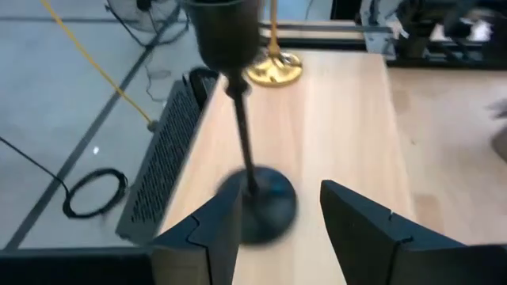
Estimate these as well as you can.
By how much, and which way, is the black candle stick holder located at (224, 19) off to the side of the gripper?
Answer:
Left by 2.0 centimeters.
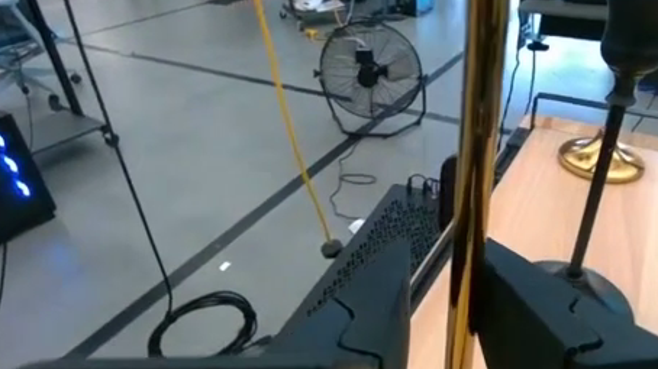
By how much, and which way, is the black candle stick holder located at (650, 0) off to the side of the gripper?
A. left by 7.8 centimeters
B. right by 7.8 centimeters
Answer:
B
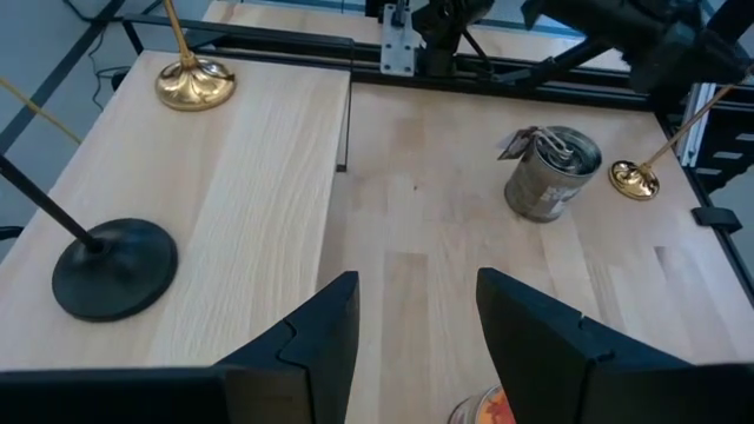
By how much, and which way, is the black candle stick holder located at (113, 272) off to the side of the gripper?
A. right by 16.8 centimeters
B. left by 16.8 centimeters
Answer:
B
